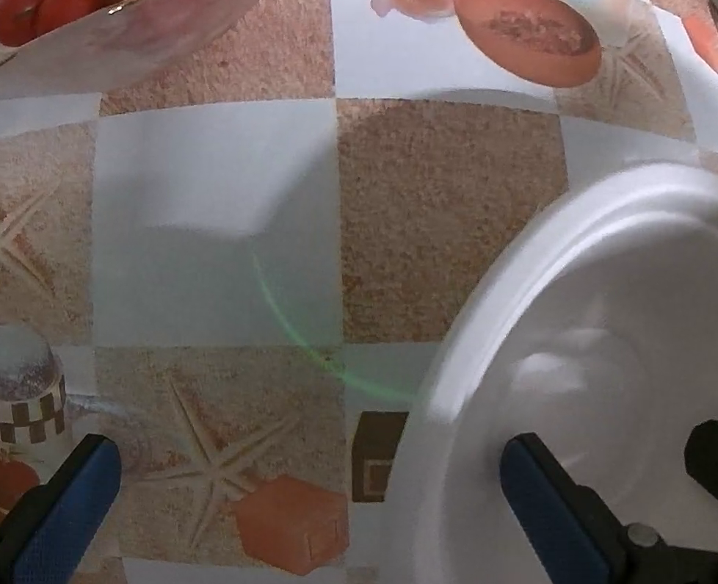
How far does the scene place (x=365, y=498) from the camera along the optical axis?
10.6cm

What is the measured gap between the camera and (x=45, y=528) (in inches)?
2.38

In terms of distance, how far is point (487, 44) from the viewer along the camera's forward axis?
114 mm

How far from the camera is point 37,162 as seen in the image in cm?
9.9

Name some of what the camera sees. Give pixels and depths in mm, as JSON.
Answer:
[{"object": "white foam plate", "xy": [622, 419], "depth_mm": 115}]

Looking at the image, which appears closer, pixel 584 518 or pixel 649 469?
pixel 584 518

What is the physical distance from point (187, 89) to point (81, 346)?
73 mm

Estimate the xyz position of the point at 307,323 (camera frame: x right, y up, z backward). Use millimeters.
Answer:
(-12, -7, -106)

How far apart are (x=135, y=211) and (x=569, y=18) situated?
146mm

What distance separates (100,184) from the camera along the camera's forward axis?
10.1 centimetres

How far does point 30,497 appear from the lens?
65 millimetres

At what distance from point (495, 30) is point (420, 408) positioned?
0.369ft

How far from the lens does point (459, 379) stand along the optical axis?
0.207 ft

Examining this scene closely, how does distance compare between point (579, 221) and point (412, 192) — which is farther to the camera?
point (412, 192)

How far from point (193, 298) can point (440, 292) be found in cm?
6.0

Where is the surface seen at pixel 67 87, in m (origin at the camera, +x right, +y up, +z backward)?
(-0.068, 0.050, -0.083)

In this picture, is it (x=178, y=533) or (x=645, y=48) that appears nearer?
(x=178, y=533)

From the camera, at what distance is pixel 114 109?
10.2cm
